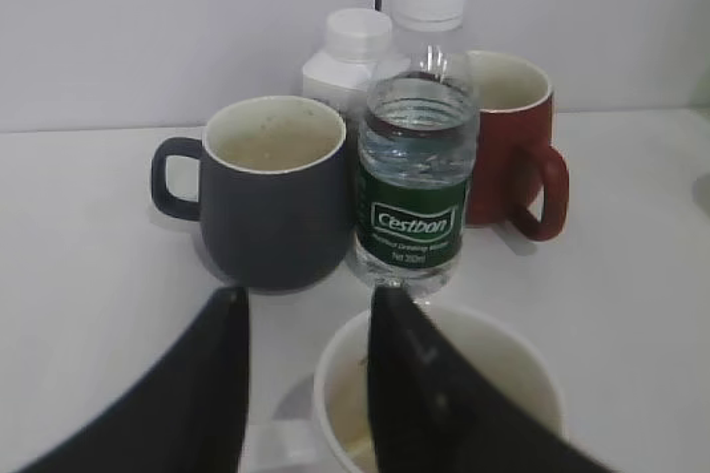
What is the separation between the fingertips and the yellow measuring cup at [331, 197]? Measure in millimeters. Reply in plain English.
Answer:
I can't spot any yellow measuring cup.
